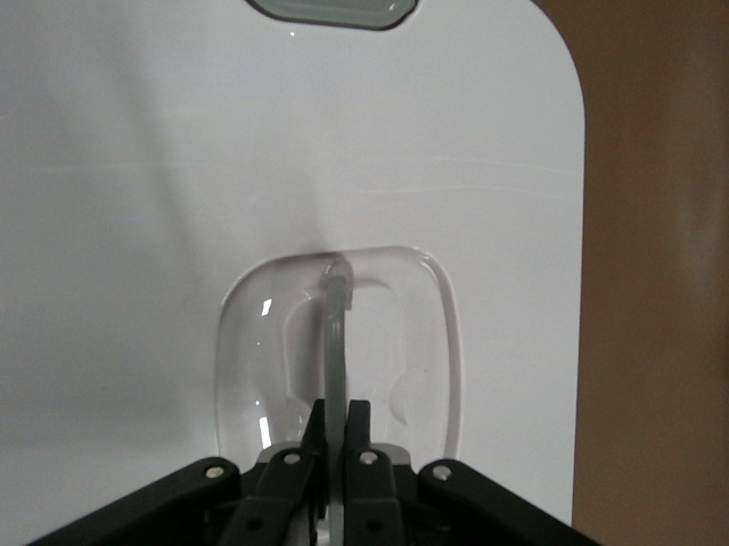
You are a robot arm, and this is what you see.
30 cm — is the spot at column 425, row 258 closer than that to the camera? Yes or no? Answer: yes
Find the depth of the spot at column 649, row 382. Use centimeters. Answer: 44.9 cm
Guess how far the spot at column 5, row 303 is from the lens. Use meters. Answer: 0.124 m
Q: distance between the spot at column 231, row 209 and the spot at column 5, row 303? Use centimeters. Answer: 6.8 cm
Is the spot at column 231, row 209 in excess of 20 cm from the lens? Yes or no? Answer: no
